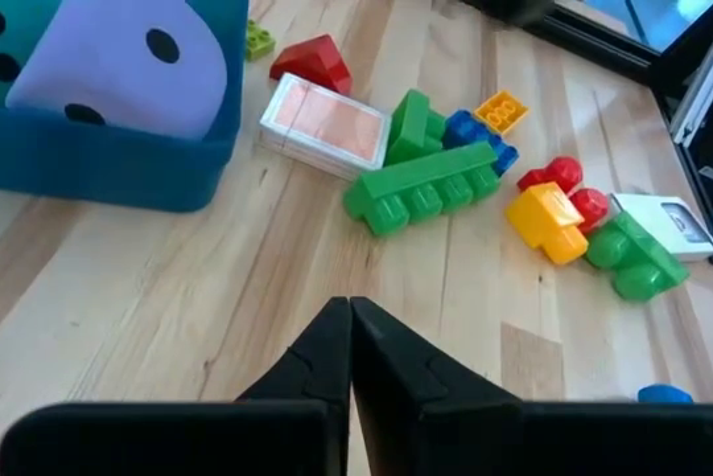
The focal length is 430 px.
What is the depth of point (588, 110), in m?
0.477
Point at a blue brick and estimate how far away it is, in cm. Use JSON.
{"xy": [465, 131], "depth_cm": 34.5}
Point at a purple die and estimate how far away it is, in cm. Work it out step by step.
Position in the image: (124, 68)
Edge pixels: (38, 45), (226, 76)
Size in pixels = sqrt((226 - 38)^2 + (76 - 45)^2) = 191 px
Real size ≈ 8.4 cm
Distance = focal length * real size / size in pixels = 430 * 8.4 / 191 = 18.9 cm
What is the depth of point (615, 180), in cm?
41.4
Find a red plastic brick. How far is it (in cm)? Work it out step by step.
Position in the image: (309, 58)
Edge pixels: (282, 53), (346, 67)
Size in pixels = sqrt((346 - 282)^2 + (67 - 53)^2) = 66 px
Real size ≈ 5.4 cm
Distance = focal length * real size / size in pixels = 430 * 5.4 / 66 = 35.2 cm
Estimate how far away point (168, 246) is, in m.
0.243
